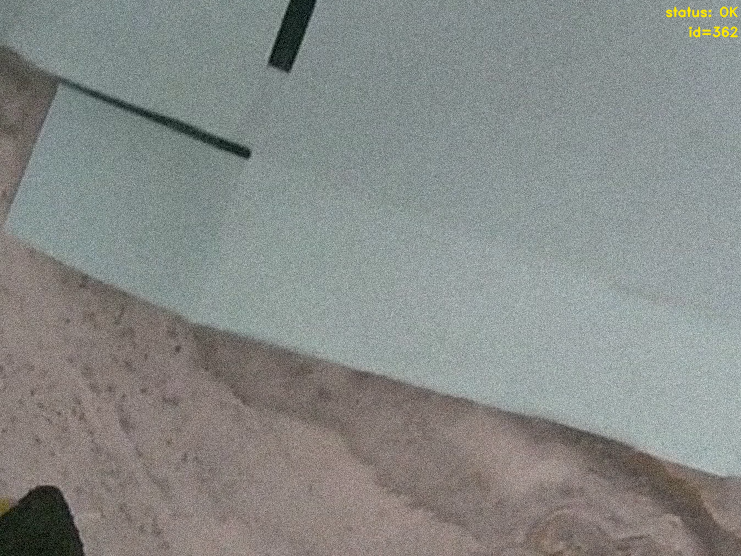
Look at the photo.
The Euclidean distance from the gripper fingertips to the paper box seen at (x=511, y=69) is 12.8 centimetres.
